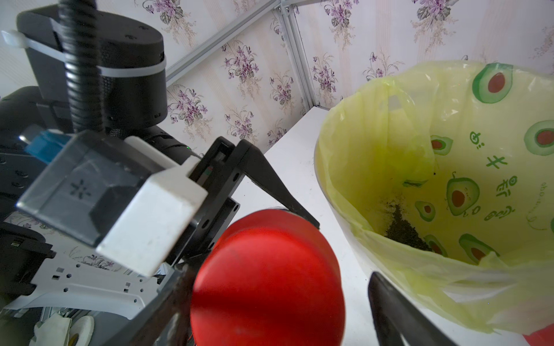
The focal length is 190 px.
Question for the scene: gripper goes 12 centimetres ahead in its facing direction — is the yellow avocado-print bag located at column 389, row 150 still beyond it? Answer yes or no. yes
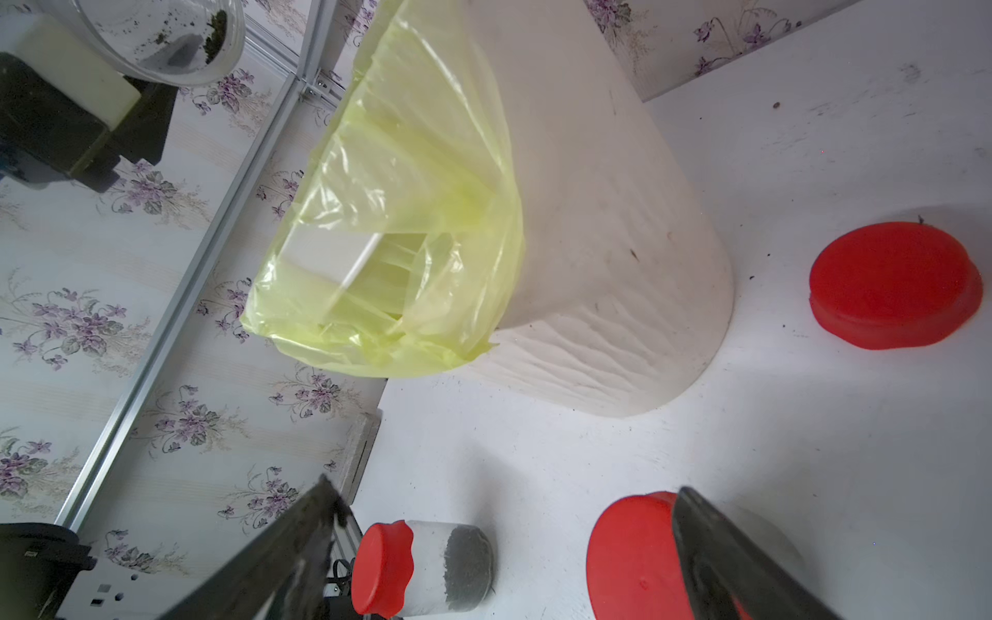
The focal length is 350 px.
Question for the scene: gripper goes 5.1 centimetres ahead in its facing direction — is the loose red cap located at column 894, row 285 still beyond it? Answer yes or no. yes
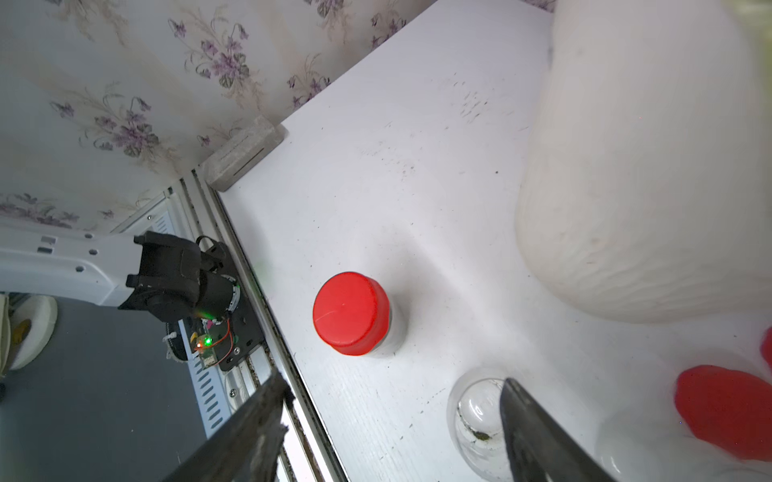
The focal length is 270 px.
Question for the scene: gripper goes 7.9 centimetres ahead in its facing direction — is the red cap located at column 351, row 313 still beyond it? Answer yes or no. yes
